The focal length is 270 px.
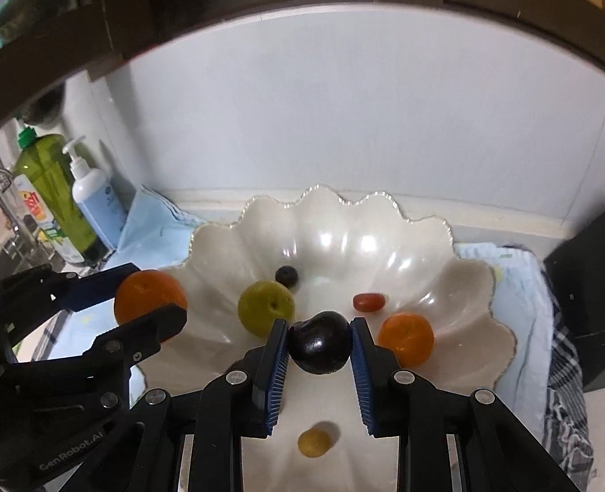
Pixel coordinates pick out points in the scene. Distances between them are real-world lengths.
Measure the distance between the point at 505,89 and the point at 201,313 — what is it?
33.7 cm

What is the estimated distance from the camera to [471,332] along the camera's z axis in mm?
169

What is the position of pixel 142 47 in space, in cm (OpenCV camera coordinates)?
(-19.4, -23.5, 22.0)

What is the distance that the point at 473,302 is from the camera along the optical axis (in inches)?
7.00

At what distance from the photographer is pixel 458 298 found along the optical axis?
191 mm

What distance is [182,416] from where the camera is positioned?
0.213ft

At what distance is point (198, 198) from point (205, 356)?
206 mm

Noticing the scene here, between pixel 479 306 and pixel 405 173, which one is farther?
pixel 405 173

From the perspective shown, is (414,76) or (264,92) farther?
(264,92)

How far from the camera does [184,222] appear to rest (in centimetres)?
34.0

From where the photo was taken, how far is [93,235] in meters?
0.340

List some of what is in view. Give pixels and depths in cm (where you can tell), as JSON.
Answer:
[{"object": "green dish-soap bottle", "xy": [51, 186]}, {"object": "white scalloped ceramic bowl", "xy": [409, 252], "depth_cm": 23.4}, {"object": "white-and-blue pump bottle", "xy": [93, 203], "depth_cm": 29.3}]

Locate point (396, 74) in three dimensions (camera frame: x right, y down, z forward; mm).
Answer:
(73, -140, 181)

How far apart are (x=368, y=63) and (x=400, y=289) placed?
0.198 m

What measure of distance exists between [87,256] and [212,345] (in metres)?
0.299

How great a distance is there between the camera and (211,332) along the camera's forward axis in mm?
232

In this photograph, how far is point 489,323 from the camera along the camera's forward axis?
0.158 metres
